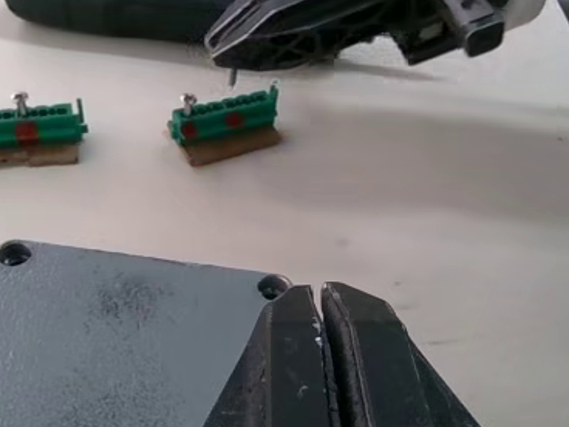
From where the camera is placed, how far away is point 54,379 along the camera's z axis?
0.398ft

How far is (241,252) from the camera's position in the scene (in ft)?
0.73

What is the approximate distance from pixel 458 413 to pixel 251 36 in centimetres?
19.1

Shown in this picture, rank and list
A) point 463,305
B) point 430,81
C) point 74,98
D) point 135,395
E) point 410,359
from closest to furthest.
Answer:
point 410,359, point 135,395, point 463,305, point 74,98, point 430,81

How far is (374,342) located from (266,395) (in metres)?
0.02

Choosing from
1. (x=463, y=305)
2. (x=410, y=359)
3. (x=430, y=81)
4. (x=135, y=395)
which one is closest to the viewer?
(x=410, y=359)

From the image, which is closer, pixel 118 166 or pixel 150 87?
pixel 118 166

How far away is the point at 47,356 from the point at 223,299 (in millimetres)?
39

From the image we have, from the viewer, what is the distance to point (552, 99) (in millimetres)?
340

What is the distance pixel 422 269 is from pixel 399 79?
133 millimetres

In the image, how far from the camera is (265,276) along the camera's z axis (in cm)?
13.3

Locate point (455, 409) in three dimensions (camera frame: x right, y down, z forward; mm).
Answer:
(19, 22, 67)

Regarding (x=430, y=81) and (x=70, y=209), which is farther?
(x=430, y=81)

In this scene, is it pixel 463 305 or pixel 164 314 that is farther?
pixel 463 305

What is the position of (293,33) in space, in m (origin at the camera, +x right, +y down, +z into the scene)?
(0.003, -0.067, 0.232)

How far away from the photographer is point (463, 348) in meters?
0.21

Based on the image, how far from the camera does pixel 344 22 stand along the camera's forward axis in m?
0.23

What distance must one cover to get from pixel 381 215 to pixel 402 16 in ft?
0.25

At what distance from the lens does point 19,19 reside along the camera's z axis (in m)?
0.32

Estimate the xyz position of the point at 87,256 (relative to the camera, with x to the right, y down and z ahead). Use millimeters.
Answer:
(-47, 10, 142)

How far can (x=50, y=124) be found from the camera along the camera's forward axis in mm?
243

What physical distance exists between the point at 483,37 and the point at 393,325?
156 millimetres

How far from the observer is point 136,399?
121mm
